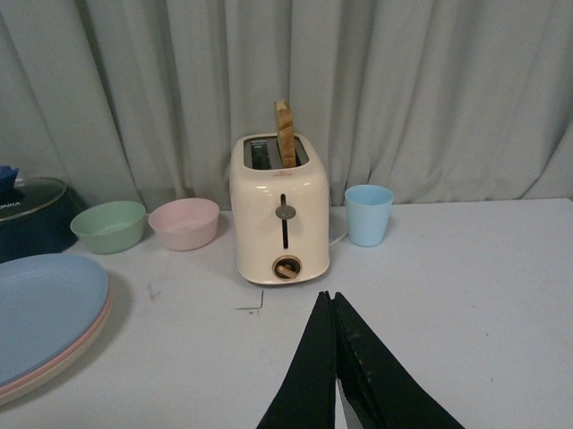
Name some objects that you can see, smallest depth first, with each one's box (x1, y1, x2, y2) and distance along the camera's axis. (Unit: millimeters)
cream toaster: [230, 134, 329, 284]; 417 mm
blue plate: [0, 254, 108, 388]; 476 mm
bread slice: [274, 100, 296, 168]; 484 mm
dark blue pot: [0, 178, 85, 263]; 544 mm
light blue cup: [345, 184, 394, 247]; 602 mm
green bowl: [70, 201, 146, 254]; 650 mm
pink bowl: [149, 198, 219, 251]; 653 mm

